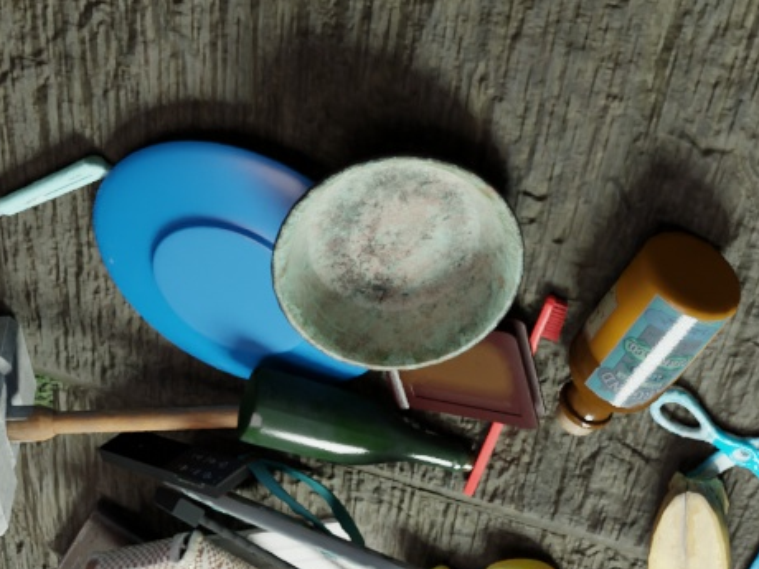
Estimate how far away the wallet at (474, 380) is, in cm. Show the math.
Endpoints: (389, 374), (534, 374)
Real size ≈ 10.0 cm
Size in the image = 534 - 389 = 145 px
Focal length ≈ 1510 px
Depth = focal length · real size / size in the image = 1510 · 10.0 / 145 = 104.1 cm
